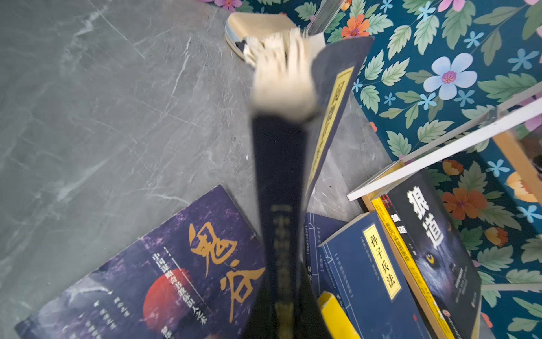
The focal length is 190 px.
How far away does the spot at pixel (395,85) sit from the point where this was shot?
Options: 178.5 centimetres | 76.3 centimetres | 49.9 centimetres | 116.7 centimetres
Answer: 49.9 centimetres
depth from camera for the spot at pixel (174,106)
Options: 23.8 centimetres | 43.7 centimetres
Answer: 23.8 centimetres
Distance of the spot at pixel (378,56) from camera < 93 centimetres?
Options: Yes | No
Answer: Yes
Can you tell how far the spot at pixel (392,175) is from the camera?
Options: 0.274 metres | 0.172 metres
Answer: 0.274 metres
